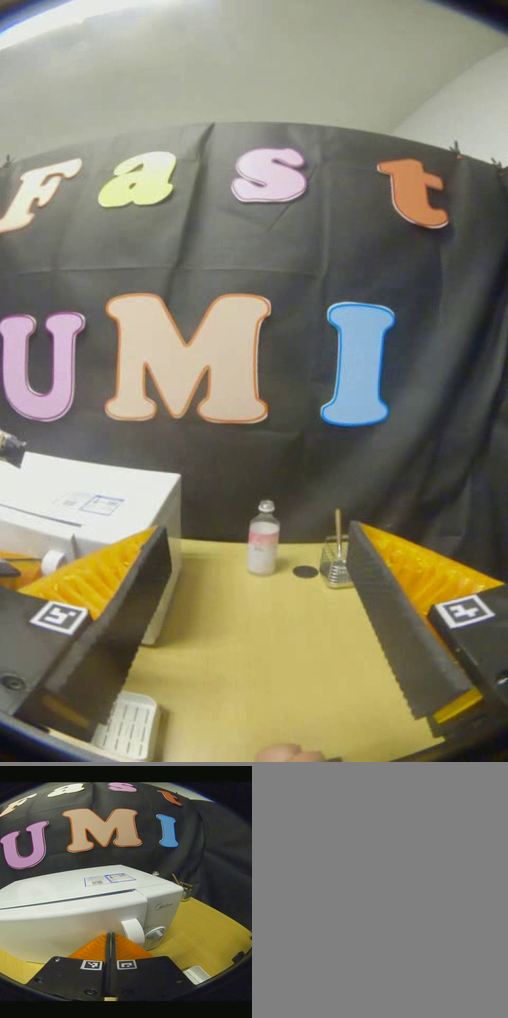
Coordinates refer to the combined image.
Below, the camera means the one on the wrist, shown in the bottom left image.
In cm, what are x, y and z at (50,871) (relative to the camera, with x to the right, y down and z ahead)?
(-34.2, -11.2, 43.6)

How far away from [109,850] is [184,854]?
486 millimetres

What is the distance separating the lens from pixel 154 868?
0.620 meters

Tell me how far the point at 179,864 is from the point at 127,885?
62.4 cm

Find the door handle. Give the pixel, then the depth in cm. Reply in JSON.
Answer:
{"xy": [133, 931], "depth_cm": 12.8}

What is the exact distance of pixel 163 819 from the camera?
1.655ft

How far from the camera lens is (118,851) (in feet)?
1.679

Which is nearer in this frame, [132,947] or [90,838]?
[132,947]

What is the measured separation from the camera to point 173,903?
175 mm

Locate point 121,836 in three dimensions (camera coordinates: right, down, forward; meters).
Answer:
(-0.013, -0.293, 0.477)

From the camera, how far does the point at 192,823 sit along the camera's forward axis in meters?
0.549

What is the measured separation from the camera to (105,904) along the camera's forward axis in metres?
0.121

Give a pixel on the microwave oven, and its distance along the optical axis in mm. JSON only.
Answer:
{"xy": [66, 913], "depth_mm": 105}

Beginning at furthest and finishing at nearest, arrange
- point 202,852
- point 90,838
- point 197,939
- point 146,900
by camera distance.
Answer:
point 202,852, point 90,838, point 197,939, point 146,900

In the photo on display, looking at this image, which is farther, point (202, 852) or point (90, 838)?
point (202, 852)

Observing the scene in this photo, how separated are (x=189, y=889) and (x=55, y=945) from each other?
59.7 centimetres

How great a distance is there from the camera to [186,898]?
54.7 cm

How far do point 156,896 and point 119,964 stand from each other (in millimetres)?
107

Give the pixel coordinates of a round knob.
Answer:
[155,933]

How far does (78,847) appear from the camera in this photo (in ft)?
1.433
